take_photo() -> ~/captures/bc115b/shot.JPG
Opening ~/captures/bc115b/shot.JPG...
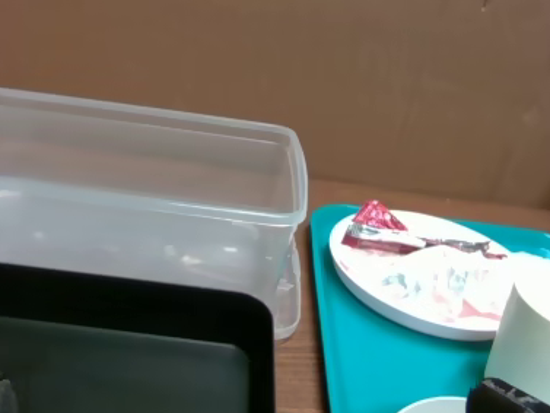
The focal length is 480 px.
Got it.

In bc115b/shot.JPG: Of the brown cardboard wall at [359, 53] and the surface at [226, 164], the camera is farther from the brown cardboard wall at [359, 53].
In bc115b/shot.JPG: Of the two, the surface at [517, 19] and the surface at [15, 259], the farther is the surface at [517, 19].
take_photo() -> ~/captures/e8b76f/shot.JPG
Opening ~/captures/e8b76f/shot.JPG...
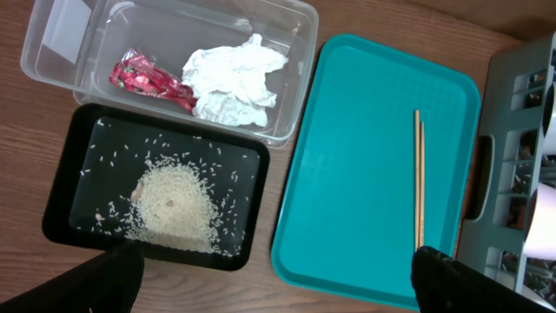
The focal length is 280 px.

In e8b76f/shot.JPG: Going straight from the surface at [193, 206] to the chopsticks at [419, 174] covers 38.0 centimeters.
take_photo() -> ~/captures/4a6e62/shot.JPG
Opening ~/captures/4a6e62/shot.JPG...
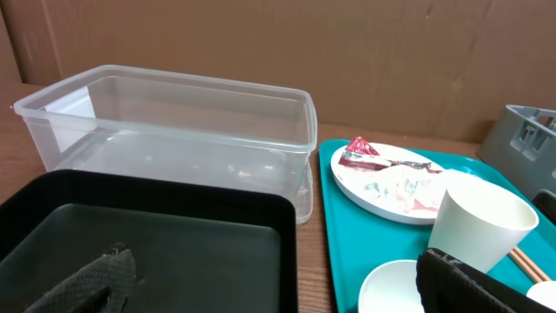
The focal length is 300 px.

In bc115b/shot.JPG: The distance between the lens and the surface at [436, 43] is 56.1 centimeters.
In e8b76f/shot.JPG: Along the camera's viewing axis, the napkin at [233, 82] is 40.8 centimeters out.
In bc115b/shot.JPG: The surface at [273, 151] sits 45.6 centimeters from the camera.
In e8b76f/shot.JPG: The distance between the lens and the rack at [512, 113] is 46.1 centimeters.
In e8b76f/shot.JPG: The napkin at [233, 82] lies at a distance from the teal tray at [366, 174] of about 26.0 centimeters.
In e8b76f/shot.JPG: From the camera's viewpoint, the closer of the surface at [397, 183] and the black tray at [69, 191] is the black tray at [69, 191].
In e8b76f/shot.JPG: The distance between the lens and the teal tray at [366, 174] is 47.2 centimeters.
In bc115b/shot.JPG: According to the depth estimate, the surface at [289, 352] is 34.1 centimeters from the camera.
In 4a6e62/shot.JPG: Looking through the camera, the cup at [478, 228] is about 26.4 centimeters away.
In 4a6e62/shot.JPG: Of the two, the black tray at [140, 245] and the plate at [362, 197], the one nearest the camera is the black tray.
